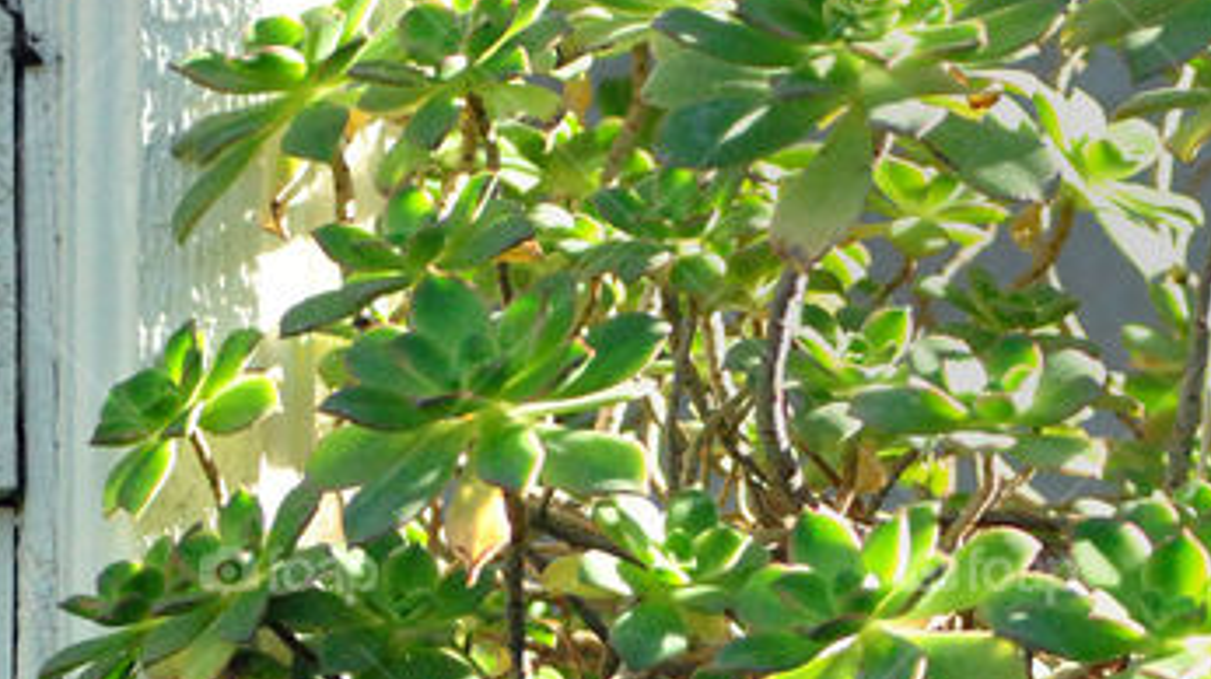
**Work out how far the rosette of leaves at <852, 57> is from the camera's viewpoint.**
In camera coordinates, the rosette of leaves at <852, 57> has a depth of 41.0 inches.

